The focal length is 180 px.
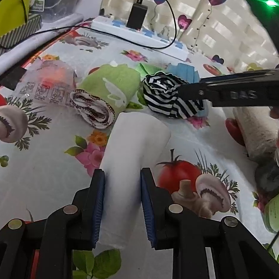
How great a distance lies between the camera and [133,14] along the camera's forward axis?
14.59 inches

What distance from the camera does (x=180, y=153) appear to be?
21.8cm

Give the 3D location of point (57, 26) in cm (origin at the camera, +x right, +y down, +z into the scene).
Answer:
(-19.7, -28.0, 35.7)

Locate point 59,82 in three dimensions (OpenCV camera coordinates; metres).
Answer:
(-0.091, -0.065, 0.188)

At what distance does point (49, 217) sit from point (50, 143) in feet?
0.362

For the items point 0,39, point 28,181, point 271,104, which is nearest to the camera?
point 271,104

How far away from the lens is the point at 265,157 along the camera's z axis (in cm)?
23.8

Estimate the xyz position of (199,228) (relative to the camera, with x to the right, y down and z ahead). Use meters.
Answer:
(0.026, 0.038, 0.069)

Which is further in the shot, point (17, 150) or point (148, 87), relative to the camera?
point (148, 87)

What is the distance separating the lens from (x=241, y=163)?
0.250 metres

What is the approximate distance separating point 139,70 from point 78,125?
0.174m

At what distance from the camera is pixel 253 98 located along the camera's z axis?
11.9 centimetres

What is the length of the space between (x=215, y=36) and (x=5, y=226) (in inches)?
24.90

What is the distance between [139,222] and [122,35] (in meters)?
0.404

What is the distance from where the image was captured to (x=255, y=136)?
246 mm

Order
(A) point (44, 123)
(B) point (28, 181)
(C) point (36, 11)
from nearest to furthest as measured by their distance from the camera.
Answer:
(B) point (28, 181) → (A) point (44, 123) → (C) point (36, 11)

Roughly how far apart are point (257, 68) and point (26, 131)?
28.15 inches

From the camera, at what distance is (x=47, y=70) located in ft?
0.615

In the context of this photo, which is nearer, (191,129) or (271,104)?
(271,104)

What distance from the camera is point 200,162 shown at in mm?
221

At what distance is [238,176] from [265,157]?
6.1 cm

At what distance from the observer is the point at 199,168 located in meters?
0.213

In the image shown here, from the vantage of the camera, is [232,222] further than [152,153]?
No
